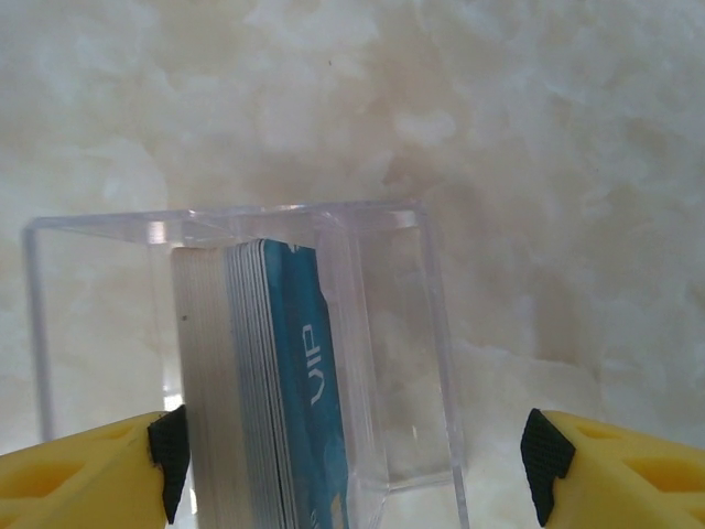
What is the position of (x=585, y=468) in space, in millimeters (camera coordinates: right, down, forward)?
(39, 33, 71)

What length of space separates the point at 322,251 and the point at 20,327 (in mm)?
110

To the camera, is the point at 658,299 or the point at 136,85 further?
the point at 658,299

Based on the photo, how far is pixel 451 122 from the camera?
0.181m

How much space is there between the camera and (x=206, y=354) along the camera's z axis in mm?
96

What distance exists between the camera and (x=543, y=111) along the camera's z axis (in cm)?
18.8

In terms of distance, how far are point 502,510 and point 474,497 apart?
14 mm

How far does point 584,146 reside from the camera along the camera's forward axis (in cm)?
19.0

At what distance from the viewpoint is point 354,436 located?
0.165 meters

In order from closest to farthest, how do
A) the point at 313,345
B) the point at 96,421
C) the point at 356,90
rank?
the point at 313,345
the point at 96,421
the point at 356,90

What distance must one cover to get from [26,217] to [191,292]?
0.334ft

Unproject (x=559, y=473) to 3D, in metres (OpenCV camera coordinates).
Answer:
(0.038, 0.038, 0.080)

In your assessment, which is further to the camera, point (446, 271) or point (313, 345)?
point (446, 271)

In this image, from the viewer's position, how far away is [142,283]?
15.8cm

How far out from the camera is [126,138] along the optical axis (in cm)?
16.1

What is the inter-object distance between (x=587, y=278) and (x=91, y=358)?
0.653ft

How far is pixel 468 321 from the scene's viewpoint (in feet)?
0.577
